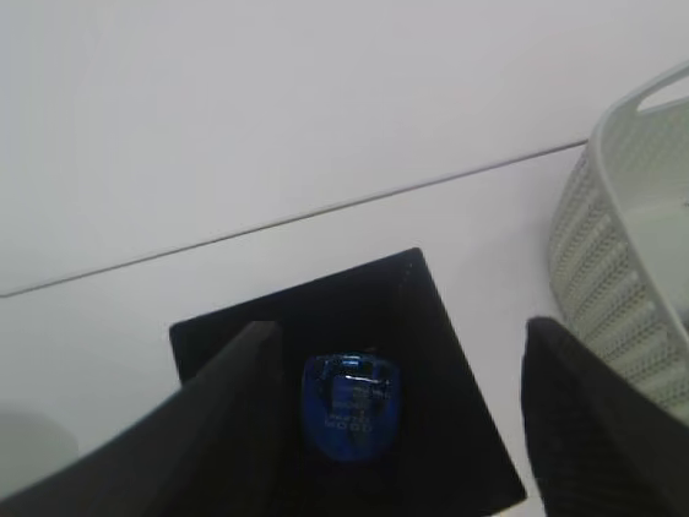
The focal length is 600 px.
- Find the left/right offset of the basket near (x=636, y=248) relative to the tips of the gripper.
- Should be 7.8 cm to the right.
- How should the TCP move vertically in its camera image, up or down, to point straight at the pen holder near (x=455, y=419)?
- Down from the camera's view.
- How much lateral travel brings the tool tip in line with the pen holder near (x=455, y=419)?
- Best guess: 1.4 cm to the right.
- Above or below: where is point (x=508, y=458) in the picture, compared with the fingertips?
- Point (x=508, y=458) appears below the fingertips in the picture.
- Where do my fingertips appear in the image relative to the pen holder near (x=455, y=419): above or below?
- In the image, the fingertips are above the pen holder near (x=455, y=419).
